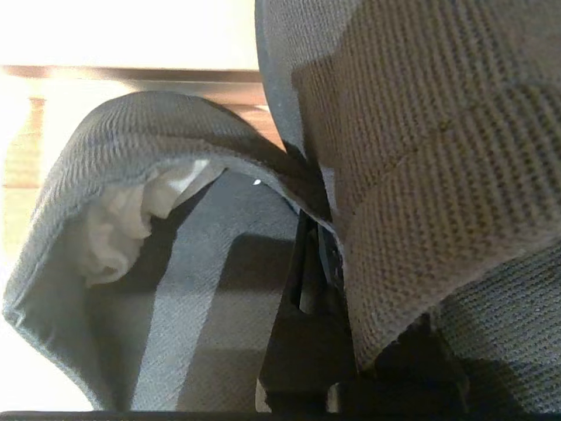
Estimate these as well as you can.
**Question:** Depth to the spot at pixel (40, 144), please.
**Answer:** 0.245m

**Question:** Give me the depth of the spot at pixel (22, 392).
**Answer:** 0.256m

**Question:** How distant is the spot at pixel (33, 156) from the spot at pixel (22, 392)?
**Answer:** 0.153m

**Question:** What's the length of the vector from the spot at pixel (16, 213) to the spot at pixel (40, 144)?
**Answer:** 0.047m

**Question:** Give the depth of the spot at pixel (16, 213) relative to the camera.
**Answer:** 0.249m

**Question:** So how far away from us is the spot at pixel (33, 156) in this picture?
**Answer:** 0.246m

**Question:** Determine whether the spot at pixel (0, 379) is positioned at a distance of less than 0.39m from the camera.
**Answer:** Yes

